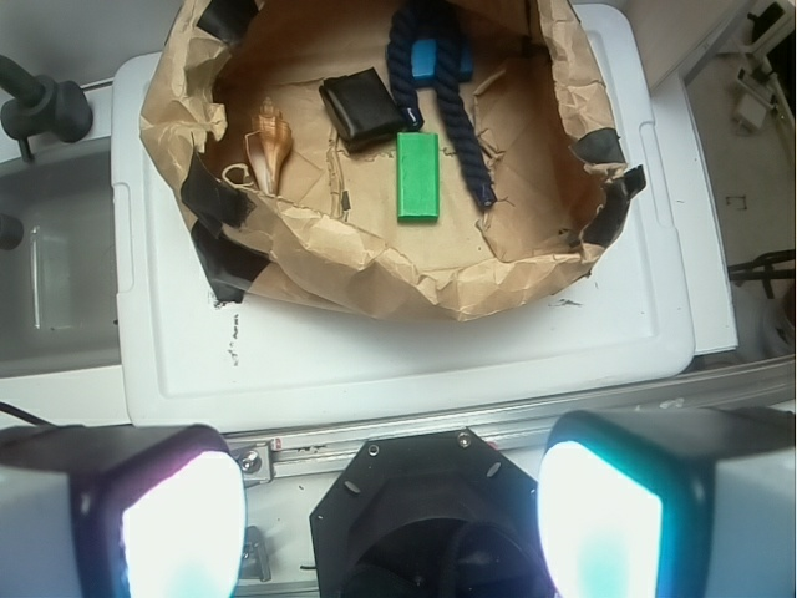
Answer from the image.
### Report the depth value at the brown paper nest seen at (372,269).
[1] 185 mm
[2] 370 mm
1

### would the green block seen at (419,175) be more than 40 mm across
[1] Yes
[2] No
2

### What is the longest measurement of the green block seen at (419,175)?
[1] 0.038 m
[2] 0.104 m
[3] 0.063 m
3

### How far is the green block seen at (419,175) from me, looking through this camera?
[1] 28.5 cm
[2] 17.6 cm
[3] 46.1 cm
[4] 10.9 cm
1

